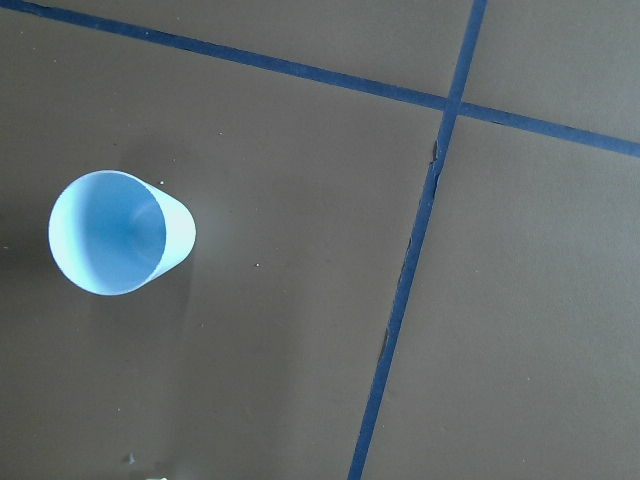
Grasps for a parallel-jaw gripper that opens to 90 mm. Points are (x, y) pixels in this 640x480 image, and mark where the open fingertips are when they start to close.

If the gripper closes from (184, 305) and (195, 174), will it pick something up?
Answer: No

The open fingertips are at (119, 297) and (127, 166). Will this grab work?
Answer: Yes

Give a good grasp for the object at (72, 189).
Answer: [[124, 165], [131, 299]]

